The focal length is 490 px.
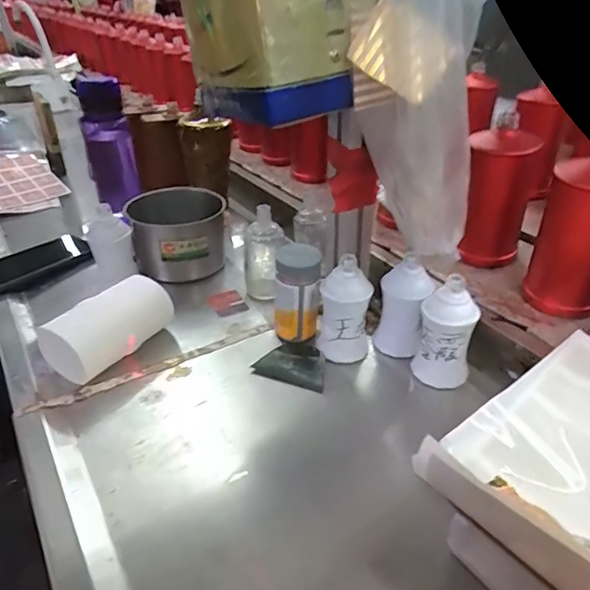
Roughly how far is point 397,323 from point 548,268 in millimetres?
197

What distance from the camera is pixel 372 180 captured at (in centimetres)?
54.8

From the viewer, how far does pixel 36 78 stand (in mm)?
1783

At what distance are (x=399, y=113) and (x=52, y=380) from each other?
45.5 cm

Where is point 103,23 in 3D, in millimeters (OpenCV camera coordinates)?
(-714, -1012, 1862)

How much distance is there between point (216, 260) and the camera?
0.70 metres

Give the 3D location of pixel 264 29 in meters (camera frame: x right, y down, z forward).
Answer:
(-0.023, -0.197, 0.368)

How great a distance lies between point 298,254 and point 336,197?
0.258ft

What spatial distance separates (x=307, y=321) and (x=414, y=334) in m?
0.12

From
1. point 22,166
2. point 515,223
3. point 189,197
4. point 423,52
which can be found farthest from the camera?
point 22,166

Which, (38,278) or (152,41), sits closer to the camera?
(38,278)

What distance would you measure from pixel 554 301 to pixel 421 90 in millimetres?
319

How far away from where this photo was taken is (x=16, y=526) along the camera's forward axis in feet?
3.42

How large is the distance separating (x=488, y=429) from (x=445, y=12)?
0.33 meters

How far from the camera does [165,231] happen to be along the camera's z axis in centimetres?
66.6

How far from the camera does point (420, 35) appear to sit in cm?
39.8

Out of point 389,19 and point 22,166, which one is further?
point 22,166

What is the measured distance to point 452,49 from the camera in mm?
402

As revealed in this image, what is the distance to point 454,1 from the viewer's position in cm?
38.6

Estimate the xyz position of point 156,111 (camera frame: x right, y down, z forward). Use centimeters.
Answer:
(-25.7, -33.8, 91.8)

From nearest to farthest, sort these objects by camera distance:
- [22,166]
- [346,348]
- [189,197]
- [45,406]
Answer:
[45,406], [346,348], [189,197], [22,166]

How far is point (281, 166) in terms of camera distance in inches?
41.21

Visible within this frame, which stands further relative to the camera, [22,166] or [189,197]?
[22,166]
